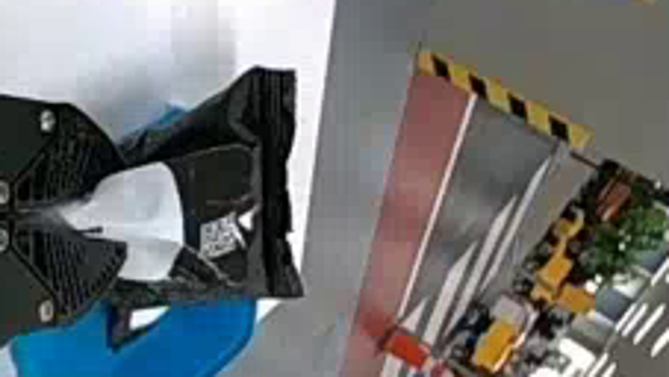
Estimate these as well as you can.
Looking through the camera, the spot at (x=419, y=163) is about 368 centimeters away.
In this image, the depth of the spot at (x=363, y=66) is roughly 249 centimeters.
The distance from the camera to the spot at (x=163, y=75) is 49 centimeters.
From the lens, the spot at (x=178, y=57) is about 49 centimeters away.
